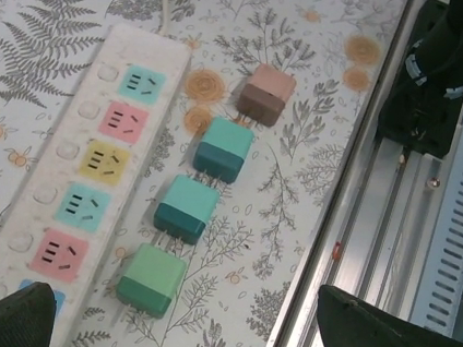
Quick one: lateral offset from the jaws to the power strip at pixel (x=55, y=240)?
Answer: Left by 9.6 centimeters.
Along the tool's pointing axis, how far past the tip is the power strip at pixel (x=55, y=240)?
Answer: Around 12.2 centimeters.
